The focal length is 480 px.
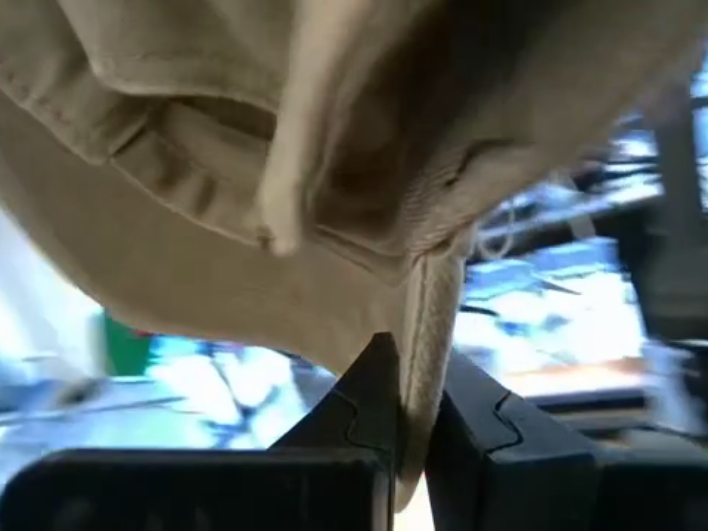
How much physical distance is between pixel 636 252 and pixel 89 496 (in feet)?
3.202

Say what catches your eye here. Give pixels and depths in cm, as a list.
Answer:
- tan hat (425, 319): 7.1 cm

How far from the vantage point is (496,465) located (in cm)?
5.5

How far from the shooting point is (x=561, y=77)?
6.0 cm

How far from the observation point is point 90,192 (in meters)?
0.134

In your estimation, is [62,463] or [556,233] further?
[556,233]

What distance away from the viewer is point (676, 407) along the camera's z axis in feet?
1.588

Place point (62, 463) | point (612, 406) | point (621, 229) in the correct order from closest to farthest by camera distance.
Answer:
point (62, 463)
point (612, 406)
point (621, 229)

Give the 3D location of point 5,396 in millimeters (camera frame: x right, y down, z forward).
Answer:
(-2766, 1035, 3800)

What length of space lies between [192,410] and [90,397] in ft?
4.580

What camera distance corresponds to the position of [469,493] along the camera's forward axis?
6.5cm

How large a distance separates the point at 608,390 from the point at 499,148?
0.600 m

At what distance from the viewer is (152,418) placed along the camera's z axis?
11.672ft

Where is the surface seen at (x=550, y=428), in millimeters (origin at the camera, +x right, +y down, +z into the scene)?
(26, 22, 62)

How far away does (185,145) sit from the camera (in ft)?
0.420

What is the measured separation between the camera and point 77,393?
13.534 feet

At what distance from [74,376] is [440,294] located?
4.804 m

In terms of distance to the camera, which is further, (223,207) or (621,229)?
(621,229)
